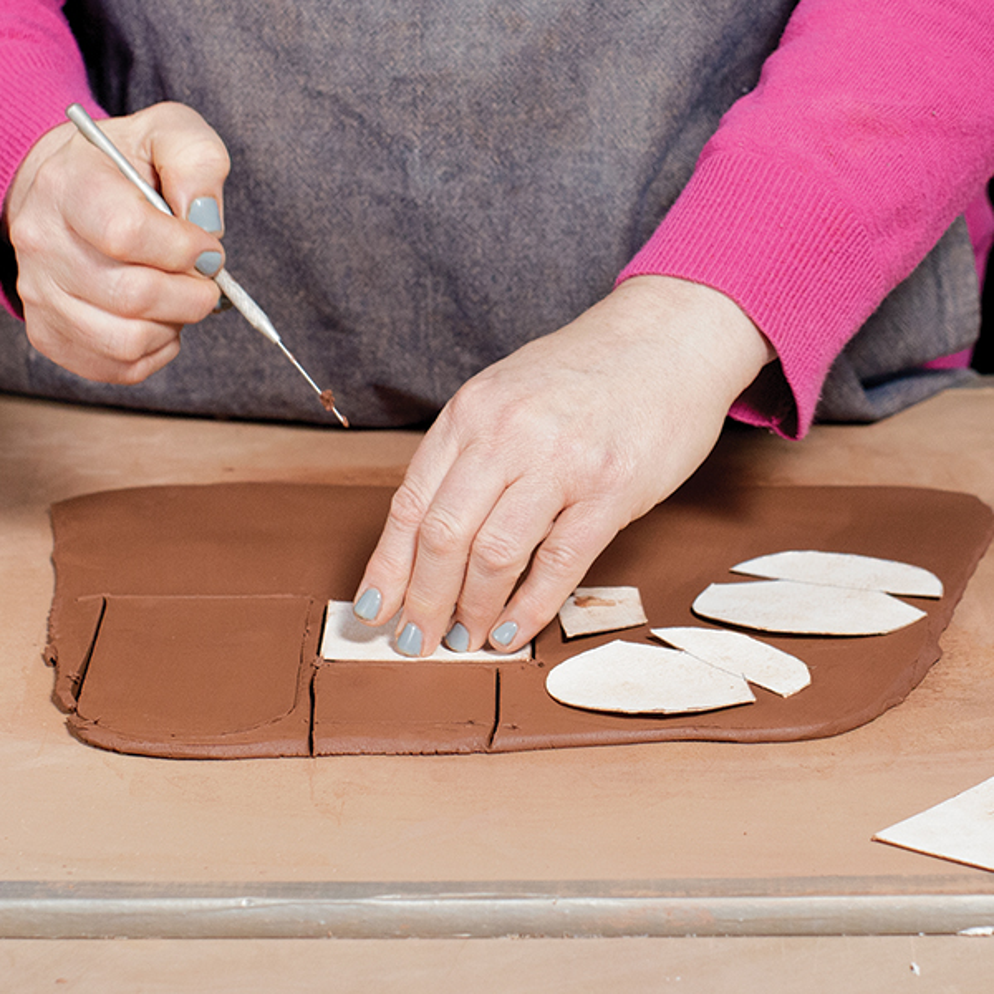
Prompt: Quick sanity check: the rectangular clay piece @ (405, 708) more than 1.4 metres out from the camera? (yes/no)
Response: No

Prompt: How far is the needle tool from me, looking through this camera? Answer in meters. Leave out the unit.
Response: 0.630

Prompt: Tell me the distance from the camera to the spot at pixel (136, 655). Answer in meters. Leave out the unit.
Response: 0.595

Prompt: Work out how far the spot at pixel (598, 267) is from the camera's viewpoint. Answer in meters. Leave out the unit.
Response: 0.746

